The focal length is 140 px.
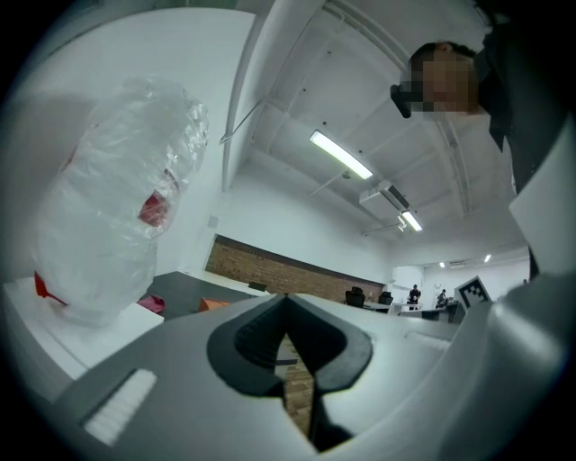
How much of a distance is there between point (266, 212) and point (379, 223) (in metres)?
3.111

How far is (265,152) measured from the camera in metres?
2.245

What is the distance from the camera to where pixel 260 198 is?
246.6cm

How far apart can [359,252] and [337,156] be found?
8.584 ft

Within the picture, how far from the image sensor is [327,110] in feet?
5.059

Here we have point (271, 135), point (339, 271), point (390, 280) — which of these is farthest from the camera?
point (390, 280)

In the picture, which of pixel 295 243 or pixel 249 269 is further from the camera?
pixel 295 243

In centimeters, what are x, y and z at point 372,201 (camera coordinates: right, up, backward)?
(161.7, 52.3, -223.8)

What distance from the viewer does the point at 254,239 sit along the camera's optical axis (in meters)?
2.275

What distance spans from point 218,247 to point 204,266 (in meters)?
0.374

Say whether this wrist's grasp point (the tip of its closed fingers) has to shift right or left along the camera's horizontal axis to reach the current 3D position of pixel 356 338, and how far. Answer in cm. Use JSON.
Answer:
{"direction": "right", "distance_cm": 2.5}

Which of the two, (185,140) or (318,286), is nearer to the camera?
(185,140)

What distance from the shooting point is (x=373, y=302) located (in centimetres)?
342.6

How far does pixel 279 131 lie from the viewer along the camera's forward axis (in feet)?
6.391

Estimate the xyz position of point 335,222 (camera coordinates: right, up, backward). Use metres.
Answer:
(1.207, 0.159, -3.129)

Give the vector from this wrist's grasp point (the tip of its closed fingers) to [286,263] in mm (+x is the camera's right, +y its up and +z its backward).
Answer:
(29, -596, -2440)

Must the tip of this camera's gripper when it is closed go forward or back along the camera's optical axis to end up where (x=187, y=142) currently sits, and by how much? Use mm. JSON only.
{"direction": "forward", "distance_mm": 75}

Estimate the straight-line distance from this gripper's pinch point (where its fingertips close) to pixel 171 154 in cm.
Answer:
26.1

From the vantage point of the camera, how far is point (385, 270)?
12.301 feet

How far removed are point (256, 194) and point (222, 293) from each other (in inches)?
74.09

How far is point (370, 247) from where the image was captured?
3.570 meters

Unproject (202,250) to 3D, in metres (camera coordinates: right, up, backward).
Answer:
(-1.207, -0.316, -1.826)

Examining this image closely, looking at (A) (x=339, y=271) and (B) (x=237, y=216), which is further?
(A) (x=339, y=271)

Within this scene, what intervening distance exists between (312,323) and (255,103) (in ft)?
6.089

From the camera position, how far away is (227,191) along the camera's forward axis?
6.951ft

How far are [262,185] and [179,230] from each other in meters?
1.851

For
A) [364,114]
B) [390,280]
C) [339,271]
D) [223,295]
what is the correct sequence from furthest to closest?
1. [390,280]
2. [339,271]
3. [364,114]
4. [223,295]
